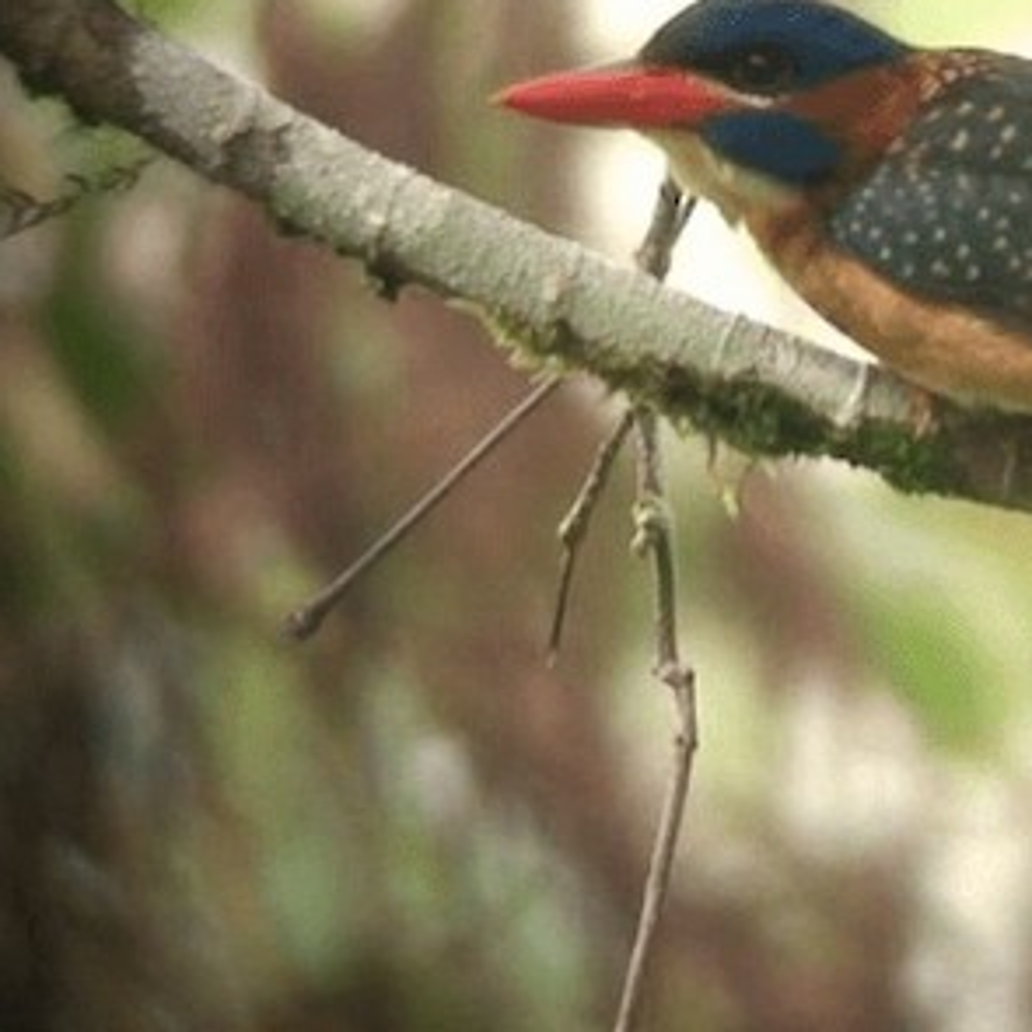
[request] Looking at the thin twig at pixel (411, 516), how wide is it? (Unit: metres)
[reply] About 0.005 m.
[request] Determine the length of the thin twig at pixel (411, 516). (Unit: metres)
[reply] About 0.089 m.
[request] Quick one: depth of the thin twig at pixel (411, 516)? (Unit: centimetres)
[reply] About 98.3 cm.
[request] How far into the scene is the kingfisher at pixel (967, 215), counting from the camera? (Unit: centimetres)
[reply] About 105.1 cm.
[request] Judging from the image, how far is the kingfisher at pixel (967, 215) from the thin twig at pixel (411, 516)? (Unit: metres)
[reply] About 0.167 m.
